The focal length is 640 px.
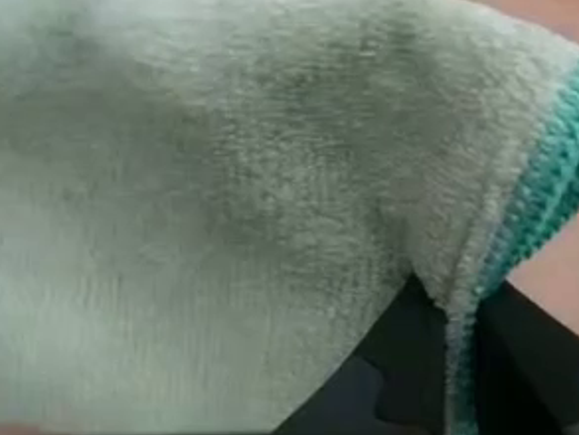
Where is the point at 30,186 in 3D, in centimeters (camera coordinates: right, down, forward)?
(-5.4, -0.7, 14.8)

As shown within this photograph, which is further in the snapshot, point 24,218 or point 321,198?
point 24,218

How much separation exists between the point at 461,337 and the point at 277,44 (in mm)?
66

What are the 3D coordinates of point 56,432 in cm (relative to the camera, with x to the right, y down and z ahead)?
(-5.2, 4.9, 15.9)

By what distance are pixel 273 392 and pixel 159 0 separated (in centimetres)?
8.3

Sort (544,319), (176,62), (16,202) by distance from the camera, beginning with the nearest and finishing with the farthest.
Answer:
1. (544,319)
2. (176,62)
3. (16,202)

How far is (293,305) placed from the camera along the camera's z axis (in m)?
0.14

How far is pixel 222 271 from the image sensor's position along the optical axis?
0.14 metres

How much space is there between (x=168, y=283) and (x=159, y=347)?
1.5cm

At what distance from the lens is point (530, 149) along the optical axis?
0.09 meters

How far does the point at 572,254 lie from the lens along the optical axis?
0.14 m

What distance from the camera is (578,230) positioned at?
0.468ft

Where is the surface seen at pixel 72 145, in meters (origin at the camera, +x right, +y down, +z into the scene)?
(-0.044, -0.015, 0.142)

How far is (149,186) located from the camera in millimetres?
140

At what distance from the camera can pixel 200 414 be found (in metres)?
0.15

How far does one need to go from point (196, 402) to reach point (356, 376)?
8.6 centimetres

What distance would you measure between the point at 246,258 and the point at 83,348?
0.143 ft

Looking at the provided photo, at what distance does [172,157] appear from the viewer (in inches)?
5.33

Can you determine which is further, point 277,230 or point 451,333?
point 277,230

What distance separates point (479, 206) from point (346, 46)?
0.04m

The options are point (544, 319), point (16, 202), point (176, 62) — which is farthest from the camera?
point (16, 202)

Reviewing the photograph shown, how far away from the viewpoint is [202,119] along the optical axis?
12.9cm

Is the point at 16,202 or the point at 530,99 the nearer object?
the point at 530,99
